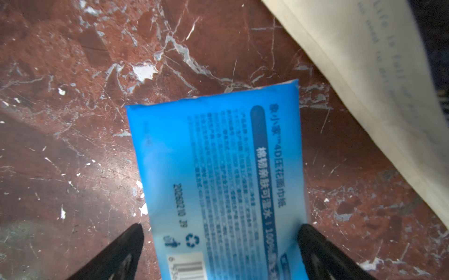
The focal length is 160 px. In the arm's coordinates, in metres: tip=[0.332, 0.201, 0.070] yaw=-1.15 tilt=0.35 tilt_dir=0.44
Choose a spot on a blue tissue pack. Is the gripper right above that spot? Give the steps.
Blue tissue pack: pixel (219, 157)
Going straight down, the gripper lands at: (220, 230)
Error right in the picture ≈ -0.001 m
Error up in the picture ≈ 0.044 m
Picture right, in the arm's axes = (cos(yaw), sin(yaw)) = (cos(-1.15), sin(-1.15)) = (0.408, -0.913)
Picture up, in the arm's axes = (-sin(yaw), cos(yaw)) = (0.913, 0.408)
Move = error right × picture right + error up × picture up = -0.001 × (0.408, -0.913) + 0.044 × (0.913, 0.408) = (0.040, 0.019) m
Target = tip + move = (0.332, 0.201) + (0.040, 0.019) = (0.372, 0.220) m
Length of the move = √(0.040² + 0.019²) = 0.044 m
Lined up (within 0.02 m)? 0.044 ≥ 0.02, so no
